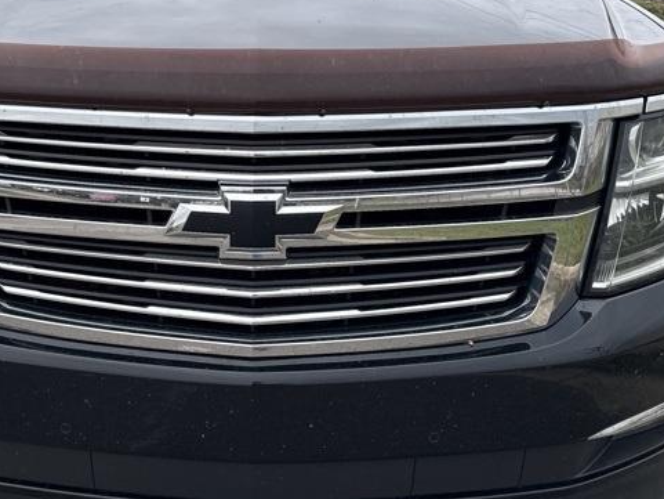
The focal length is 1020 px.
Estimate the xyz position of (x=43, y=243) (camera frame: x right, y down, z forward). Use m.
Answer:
(-0.54, -0.01, 1.86)

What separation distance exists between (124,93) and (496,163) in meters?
0.68

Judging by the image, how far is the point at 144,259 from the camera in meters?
1.84

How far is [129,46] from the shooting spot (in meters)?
1.79

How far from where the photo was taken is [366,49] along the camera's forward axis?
183 centimetres

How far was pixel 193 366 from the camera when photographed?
184 centimetres

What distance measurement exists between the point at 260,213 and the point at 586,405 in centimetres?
71

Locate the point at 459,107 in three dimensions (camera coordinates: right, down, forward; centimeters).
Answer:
(22, -25, 181)

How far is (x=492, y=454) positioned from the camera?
1952 millimetres

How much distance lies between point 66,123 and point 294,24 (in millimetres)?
480

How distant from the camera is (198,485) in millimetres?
1928

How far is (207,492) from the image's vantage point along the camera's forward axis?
194 centimetres

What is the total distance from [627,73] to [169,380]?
1.00 meters

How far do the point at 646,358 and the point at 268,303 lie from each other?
724mm

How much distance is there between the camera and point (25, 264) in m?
1.88

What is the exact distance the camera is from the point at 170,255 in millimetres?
1840

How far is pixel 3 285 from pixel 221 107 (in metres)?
0.56

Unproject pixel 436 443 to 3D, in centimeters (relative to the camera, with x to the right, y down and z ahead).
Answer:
(19, 35, 192)
